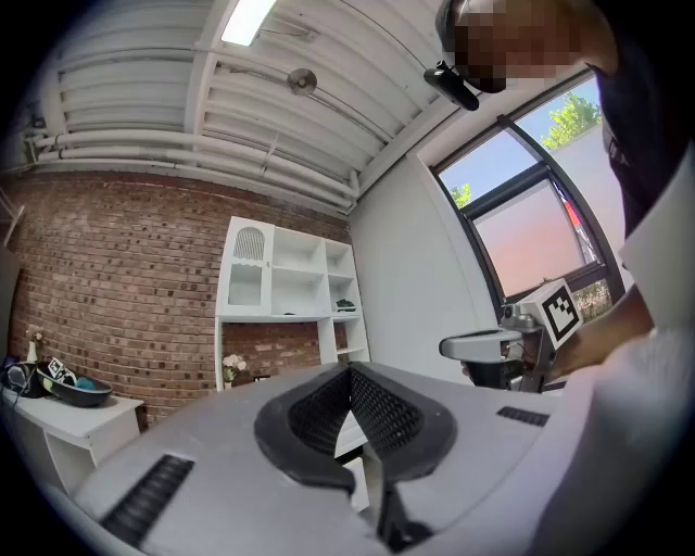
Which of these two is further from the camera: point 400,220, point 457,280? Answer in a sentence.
Given point 400,220 and point 457,280, the farther one from the lens is point 400,220.
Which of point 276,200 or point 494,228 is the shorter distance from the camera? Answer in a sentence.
In this photo, of point 276,200 and point 494,228, the one closer to the camera is point 494,228.
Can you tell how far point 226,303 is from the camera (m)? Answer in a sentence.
Measured from the camera, point 226,303 is 0.79 metres away.
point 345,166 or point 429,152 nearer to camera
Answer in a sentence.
Of point 429,152 and point 345,166, the one nearer the lens is point 429,152.
